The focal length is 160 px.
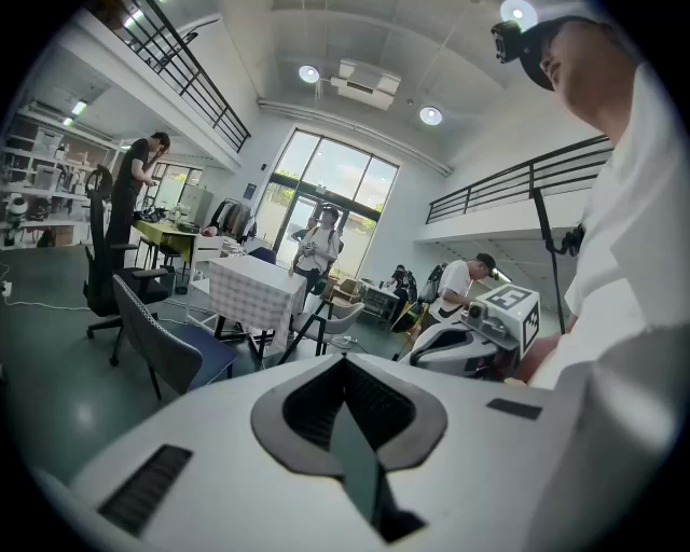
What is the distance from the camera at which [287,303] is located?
107.1 centimetres

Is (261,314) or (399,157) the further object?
(399,157)

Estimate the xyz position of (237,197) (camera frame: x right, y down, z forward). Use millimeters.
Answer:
(-3090, -2255, 3940)

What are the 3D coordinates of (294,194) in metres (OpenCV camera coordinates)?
(-1.458, -2.375, 4.354)

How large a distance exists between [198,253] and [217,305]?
55.2 cm

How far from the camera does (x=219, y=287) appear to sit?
3.288ft

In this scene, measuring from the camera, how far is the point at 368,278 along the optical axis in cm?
460.2

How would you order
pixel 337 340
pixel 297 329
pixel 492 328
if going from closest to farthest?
pixel 492 328
pixel 297 329
pixel 337 340

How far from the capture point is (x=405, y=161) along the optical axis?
4235mm

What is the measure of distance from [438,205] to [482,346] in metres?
5.074

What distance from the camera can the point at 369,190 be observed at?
448.3 centimetres

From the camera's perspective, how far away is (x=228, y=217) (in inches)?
142.72

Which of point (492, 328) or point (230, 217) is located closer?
point (492, 328)

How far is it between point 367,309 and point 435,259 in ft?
9.268

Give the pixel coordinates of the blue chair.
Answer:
(162, 346)

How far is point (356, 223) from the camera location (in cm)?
457.6

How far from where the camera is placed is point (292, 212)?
4.470 m

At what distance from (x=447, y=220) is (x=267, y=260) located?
3.799 meters
